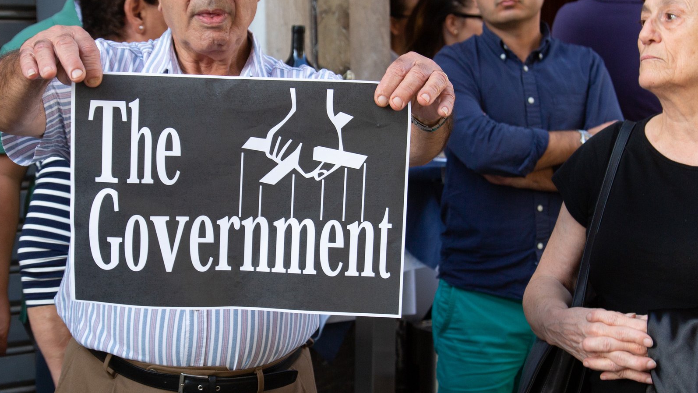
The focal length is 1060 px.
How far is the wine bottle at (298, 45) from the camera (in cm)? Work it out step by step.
Endpoints: (296, 24), (298, 66)
Real span ≈ 15.6 cm
Apparent span = √((298 - 296)² + (66 - 24)²) = 42 px
Distance from the camera = focal length × real span / apparent span = 1060 × 15.6 / 42 = 393.7 cm
